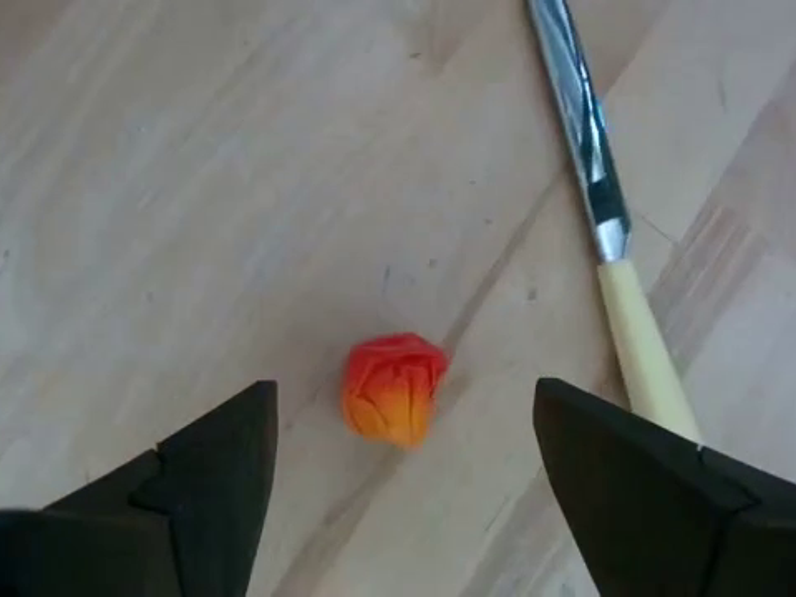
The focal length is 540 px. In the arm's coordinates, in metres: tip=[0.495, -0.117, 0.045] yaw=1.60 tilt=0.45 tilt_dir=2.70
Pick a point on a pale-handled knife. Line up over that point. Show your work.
Pale-handled knife: at (650, 373)
Spot straight below the gripper: (374, 385)
Error right in the image ≈ 0.087 m
Error up in the image ≈ -0.001 m
Image right, in the arm's axes = (cos(yaw), sin(yaw)) = (cos(1.60), sin(1.60)) = (-0.029, 1.000)
Image up, in the arm's axes = (-sin(yaw), cos(yaw)) = (-1.000, -0.029)
Move = error right * image right + error up * image up = 0.087 * (-0.029, 1.000) + (-0.001) * (-1.000, -0.029) = (-0.002, 0.087) m
Target = tip + move = (0.495, -0.117) + (-0.002, 0.087) = (0.493, -0.030) m
Length of the move = sqrt((-0.002)^2 + 0.087^2) = 0.087 m
Lined up before moving (within 0.02 m)? 0.087 >= 0.02, so no
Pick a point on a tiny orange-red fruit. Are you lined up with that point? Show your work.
Tiny orange-red fruit: at (395, 364)
Spot straight below the gripper: (374, 385)
Error right in the image ≈ 0.006 m
Error up in the image ≈ 0.005 m
Image right, in the arm's axes = (cos(yaw), sin(yaw)) = (cos(1.60), sin(1.60)) = (-0.029, 1.000)
Image up, in the arm's axes = (-sin(yaw), cos(yaw)) = (-1.000, -0.029)
Move = error right * image right + error up * image up = 0.006 * (-0.029, 1.000) + 0.005 * (-1.000, -0.029) = (-0.005, 0.006) m
Target = tip + move = (0.495, -0.117) + (-0.005, 0.006) = (0.490, -0.111) m
Length of the move = sqrt((-0.005)^2 + 0.006^2) = 0.008 m
Lined up (within 0.02 m)? 0.008 < 0.02, so yes
